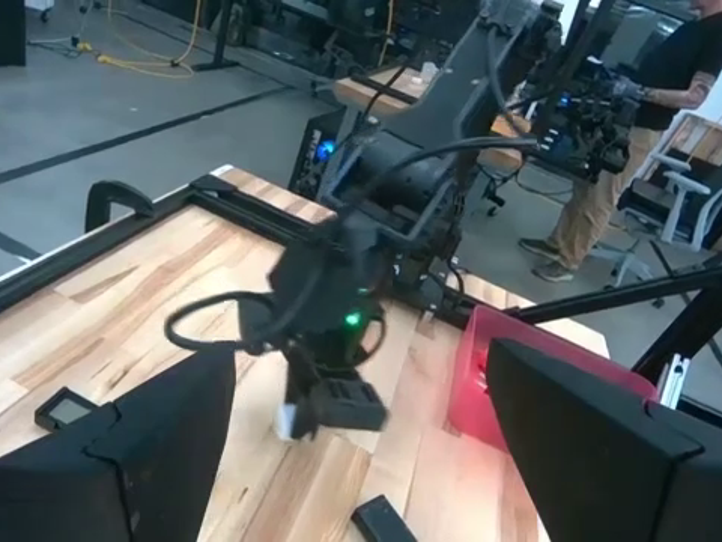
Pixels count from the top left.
Say the depth of pixel <65, 115>. (in mm) Leave out the unit. 2979
Quick one: depth of pixel <107, 282>, in mm? Leave out the unit. 568
What is the distance between the camera and pixel <558, 449>, in mm? Leave out the unit. 83
What's the camera depth reading for pixel <319, 137>, in mm? Leave out the unit. 2697
How far back from the lens is pixel <91, 389>, in mm? Leave out the unit. 441
How far does pixel <107, 282> sit from pixel <643, 184>, in mm? Leave out the unit. 3820
